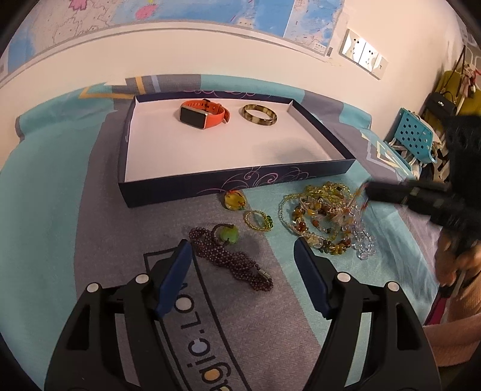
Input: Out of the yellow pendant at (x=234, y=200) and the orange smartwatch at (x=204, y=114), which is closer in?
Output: the yellow pendant
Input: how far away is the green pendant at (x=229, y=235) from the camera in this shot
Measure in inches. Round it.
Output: about 6 inches
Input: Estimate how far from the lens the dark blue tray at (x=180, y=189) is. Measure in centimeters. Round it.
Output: about 15 centimeters
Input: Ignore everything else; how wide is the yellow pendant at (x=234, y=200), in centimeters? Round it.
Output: about 2 centimeters
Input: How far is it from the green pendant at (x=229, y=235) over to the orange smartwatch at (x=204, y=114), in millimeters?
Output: about 157 millimeters
